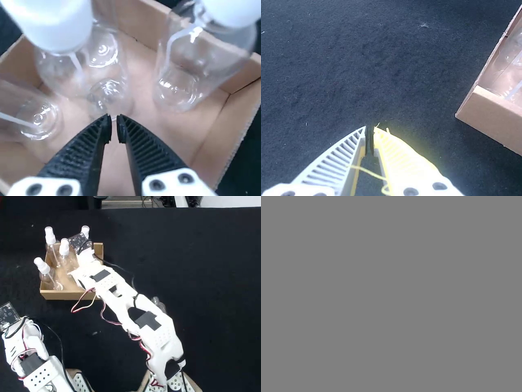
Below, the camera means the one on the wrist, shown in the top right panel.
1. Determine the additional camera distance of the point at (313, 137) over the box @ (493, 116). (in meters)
0.035m more distance.
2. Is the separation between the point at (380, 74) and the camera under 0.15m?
No
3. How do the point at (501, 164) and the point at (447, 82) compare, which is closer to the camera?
The point at (501, 164) is nearer.
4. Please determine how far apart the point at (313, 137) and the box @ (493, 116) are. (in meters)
About 0.179m, straight-line.
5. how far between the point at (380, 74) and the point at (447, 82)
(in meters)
My estimate is 0.083m.
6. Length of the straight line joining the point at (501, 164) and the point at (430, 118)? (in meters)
Close to 0.080m.
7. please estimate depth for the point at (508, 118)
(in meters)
0.155m.
